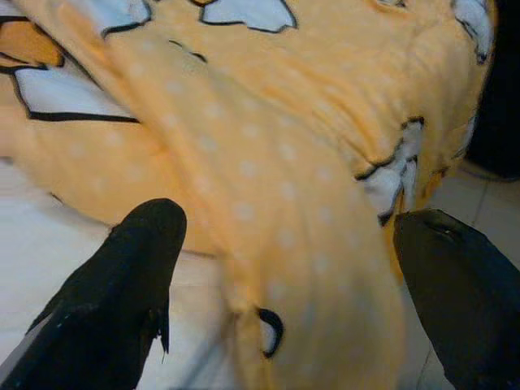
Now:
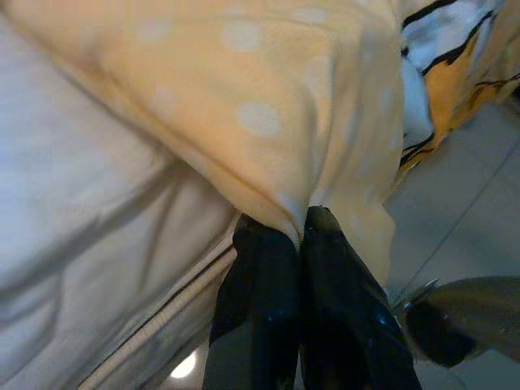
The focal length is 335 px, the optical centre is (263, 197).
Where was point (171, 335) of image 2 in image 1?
out of view
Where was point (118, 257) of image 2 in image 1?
out of view
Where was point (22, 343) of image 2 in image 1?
out of view
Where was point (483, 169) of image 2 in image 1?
hidden
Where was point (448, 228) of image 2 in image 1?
hidden
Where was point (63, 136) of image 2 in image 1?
out of view
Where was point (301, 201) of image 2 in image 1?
moved
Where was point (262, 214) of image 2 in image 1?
moved
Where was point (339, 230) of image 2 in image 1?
on the gripper
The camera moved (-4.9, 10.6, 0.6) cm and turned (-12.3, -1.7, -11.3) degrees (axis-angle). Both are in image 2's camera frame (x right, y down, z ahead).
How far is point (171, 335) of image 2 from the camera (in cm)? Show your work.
Same point in image 1: out of view, so can't triangulate
Estimated depth ≈ 29.1 cm
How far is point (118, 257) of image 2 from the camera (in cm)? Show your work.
Same point in image 1: out of view, so can't triangulate
Estimated depth ≈ 19.6 cm
